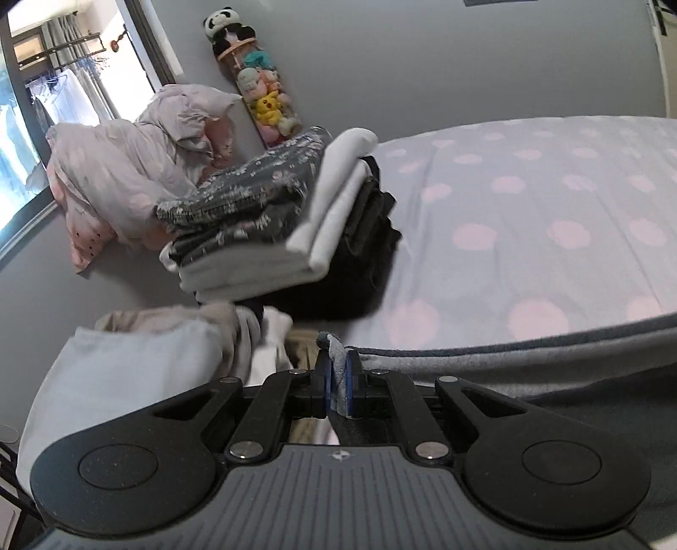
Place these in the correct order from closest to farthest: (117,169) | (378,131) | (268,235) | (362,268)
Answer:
(268,235), (362,268), (117,169), (378,131)

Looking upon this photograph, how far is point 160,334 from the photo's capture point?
220 mm

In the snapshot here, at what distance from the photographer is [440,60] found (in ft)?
4.12

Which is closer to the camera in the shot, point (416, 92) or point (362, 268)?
point (362, 268)

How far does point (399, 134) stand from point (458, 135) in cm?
91.2

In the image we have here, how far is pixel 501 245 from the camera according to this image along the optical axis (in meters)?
0.40

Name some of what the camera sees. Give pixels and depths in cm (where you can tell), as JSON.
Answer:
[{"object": "bed", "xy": [550, 220], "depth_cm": 39.5}, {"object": "grey garment", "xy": [529, 372]}, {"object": "crumpled pink duvet", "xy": [127, 169], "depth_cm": 79.5}]

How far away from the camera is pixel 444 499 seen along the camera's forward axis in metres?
0.04

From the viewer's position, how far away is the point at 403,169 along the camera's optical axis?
72.2 cm

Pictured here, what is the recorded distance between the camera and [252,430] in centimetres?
6.7

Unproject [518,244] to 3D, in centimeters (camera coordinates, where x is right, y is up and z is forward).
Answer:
(25.2, 5.5, 38.8)

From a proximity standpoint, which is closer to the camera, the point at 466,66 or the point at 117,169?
the point at 117,169

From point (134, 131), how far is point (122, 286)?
0.62 m

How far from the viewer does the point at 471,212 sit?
0.48m

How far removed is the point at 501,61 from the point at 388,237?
145.8cm

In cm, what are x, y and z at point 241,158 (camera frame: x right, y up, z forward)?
(-56.4, 71.8, 164.4)

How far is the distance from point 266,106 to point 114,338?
172.0 centimetres

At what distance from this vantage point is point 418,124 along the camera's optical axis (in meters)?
1.54
